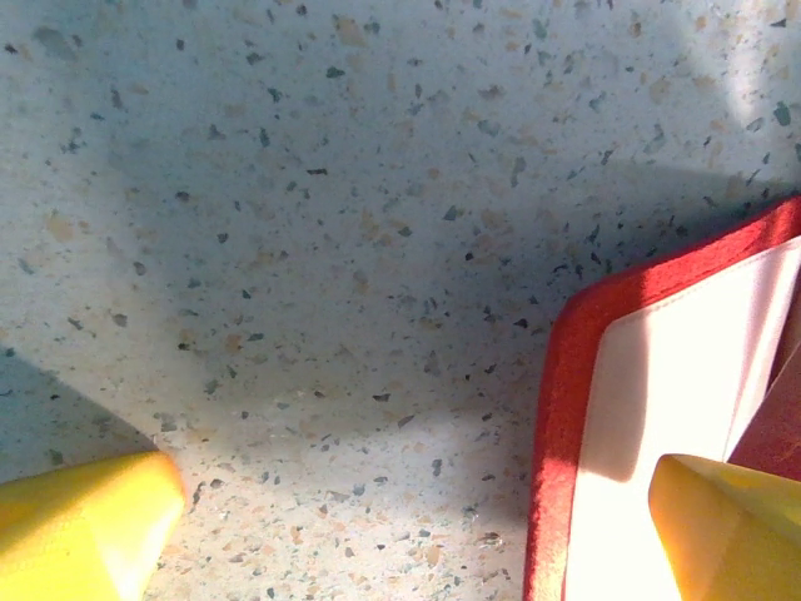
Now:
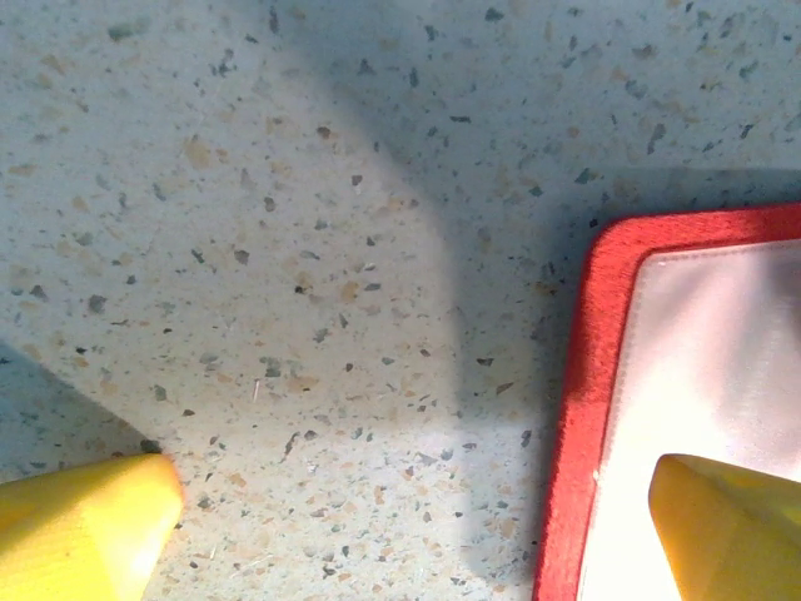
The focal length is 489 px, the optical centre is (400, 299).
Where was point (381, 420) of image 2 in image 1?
[285, 462]
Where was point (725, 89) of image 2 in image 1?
[578, 120]
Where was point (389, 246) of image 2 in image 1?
[266, 296]
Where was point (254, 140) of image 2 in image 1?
[115, 210]
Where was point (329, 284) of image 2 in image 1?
[212, 338]
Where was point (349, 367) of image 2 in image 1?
[245, 415]
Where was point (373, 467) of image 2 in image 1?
[285, 509]
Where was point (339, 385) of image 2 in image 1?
[238, 432]
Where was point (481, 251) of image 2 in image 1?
[359, 293]
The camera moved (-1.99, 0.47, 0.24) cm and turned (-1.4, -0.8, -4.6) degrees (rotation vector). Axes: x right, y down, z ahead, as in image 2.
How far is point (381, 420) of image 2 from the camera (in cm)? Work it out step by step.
In image 1: (285, 462)
Lens distortion: small
Corrected for the turn = (285, 462) rotated by (1.4, 0.8, 4.6) degrees = (281, 439)
Parallax in x = 281 - 381 = -100 px
Pixels from centre = 281 - 400 = -119 px
Depth = (focal length × move right - pixels from centre × move ahead) / parallax = (489 × (-1.99) - (-119) × 0.24) / (-100) = (-973.11 - (-28.56)) / (-100) = -944.55 / (-100) = 9.4 cm
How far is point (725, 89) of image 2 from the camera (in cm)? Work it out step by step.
In image 1: (578, 120)
Lens distortion: small
Corrected for the turn = (578, 120) rotated by (1.4, 0.8, 4.6) degrees = (602, 121)
Parallax in x = 602 - 725 = -123 px
Pixels from centre = 602 - 400 = 202 px
Depth = (focal length × move right - pixels from centre × move ahead) / parallax = (489 × (-1.99) - 202 × 0.24) / (-123) = (-973.11 - 48.48) / (-123) = -1021.59 / (-123) = 8.3 cm
